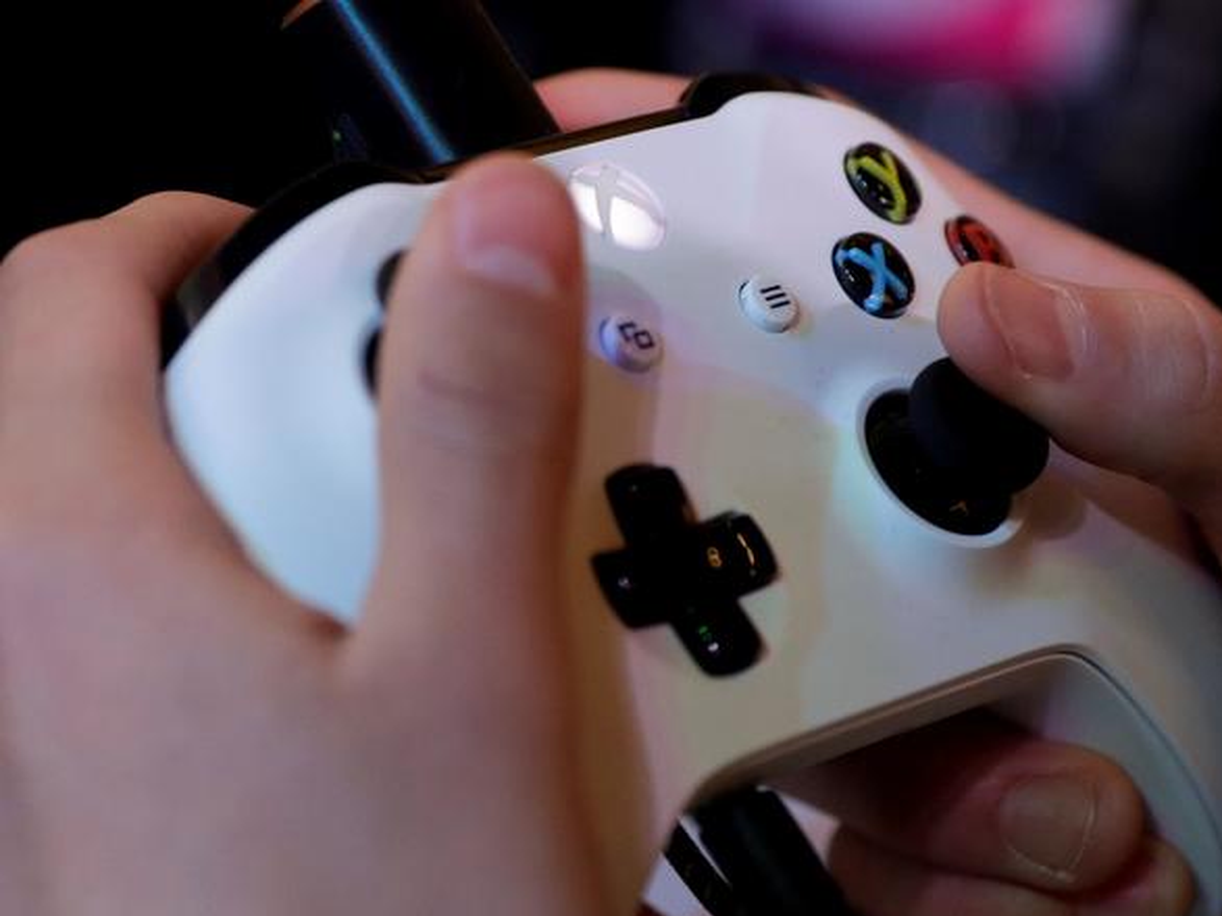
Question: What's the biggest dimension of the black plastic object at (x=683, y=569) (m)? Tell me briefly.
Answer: Somewhere around 0.026 m.

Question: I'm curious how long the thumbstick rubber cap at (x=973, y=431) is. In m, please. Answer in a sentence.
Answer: I'd say 0.018 m.

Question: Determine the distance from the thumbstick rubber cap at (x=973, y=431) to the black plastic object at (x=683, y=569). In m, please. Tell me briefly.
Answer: Best guess: 0.040 m.

